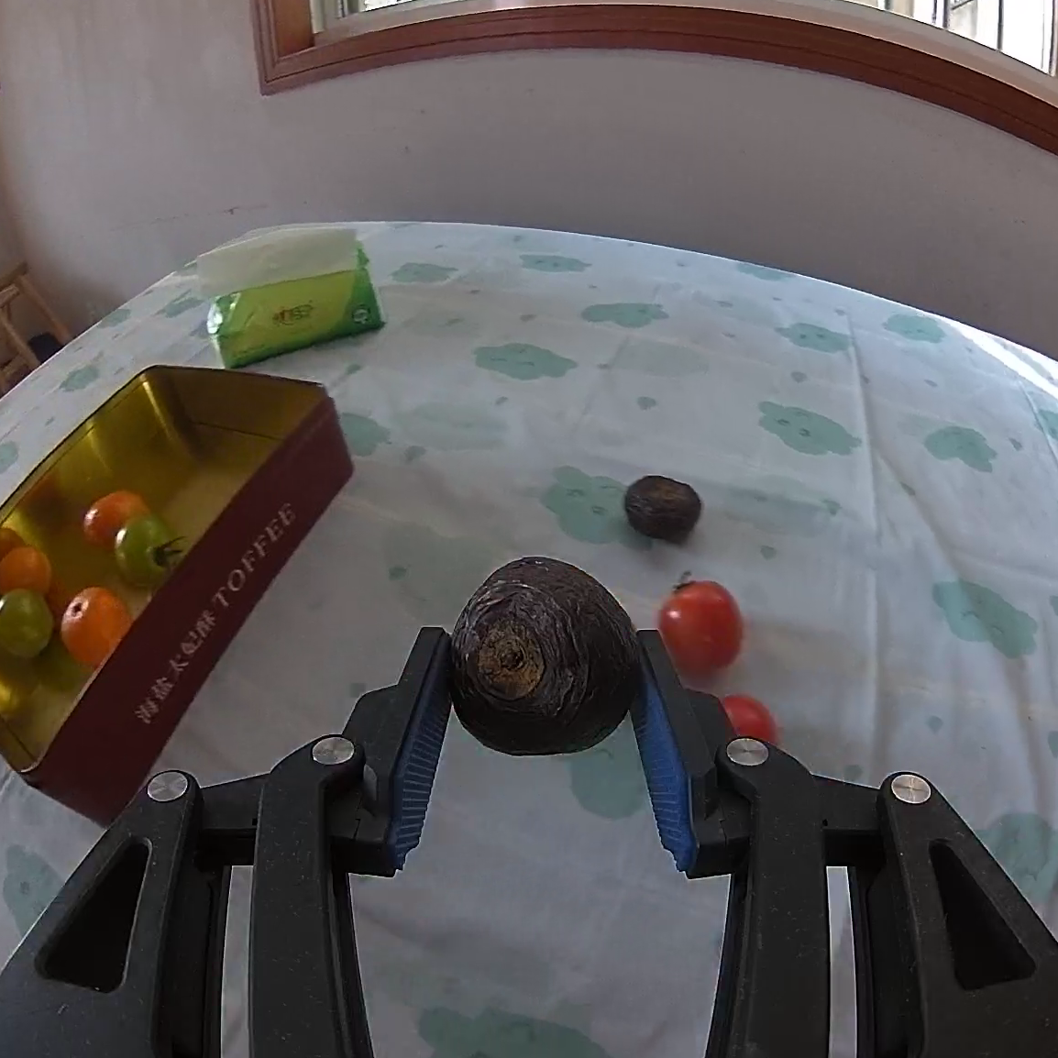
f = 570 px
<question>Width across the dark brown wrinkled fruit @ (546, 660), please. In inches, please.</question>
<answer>1.4 inches</answer>
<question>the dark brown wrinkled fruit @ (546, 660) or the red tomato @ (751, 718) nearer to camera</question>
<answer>the dark brown wrinkled fruit</answer>
